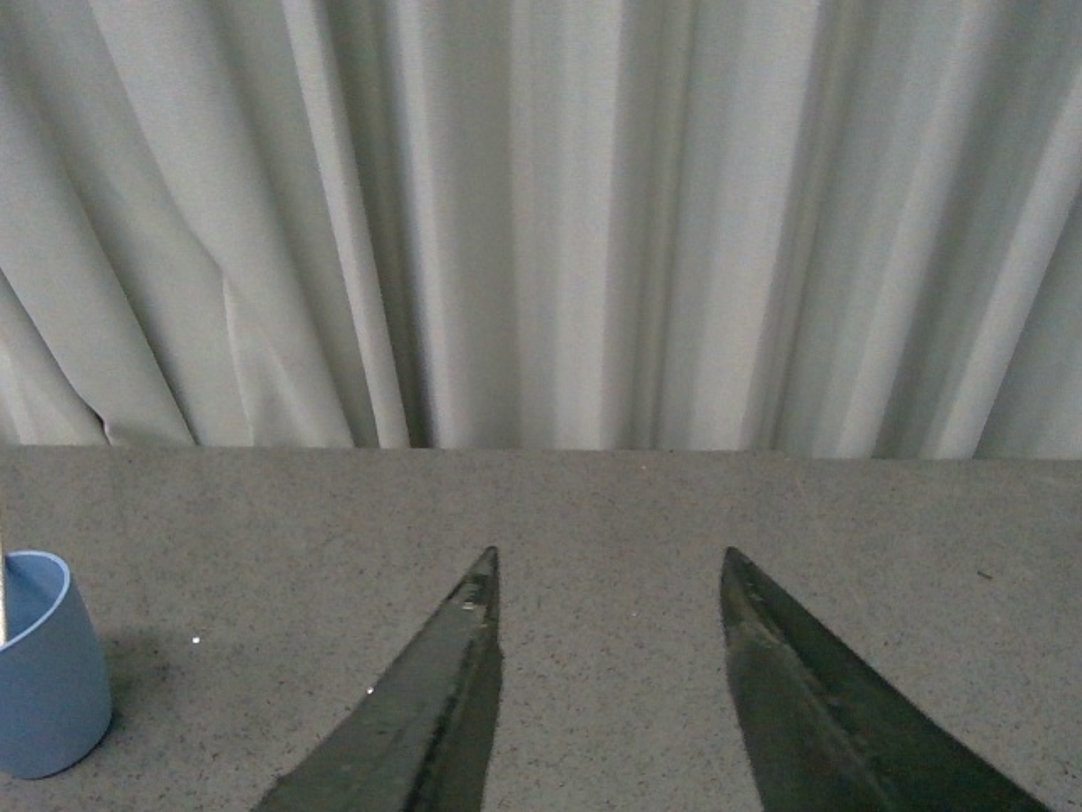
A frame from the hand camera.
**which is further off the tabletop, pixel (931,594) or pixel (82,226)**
pixel (82,226)

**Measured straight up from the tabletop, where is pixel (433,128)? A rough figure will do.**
28 cm

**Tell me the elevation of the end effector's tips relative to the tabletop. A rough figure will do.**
28 cm

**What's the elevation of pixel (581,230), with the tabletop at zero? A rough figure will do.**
20 cm

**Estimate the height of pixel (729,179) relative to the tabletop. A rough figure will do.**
24 cm

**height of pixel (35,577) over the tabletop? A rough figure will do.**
9 cm

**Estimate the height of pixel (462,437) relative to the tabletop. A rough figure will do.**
0 cm

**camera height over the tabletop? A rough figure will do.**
35 cm

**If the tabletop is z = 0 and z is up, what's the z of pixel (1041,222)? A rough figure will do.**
22 cm

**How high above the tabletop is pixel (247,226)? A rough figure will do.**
22 cm

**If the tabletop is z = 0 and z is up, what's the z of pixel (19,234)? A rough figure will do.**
22 cm

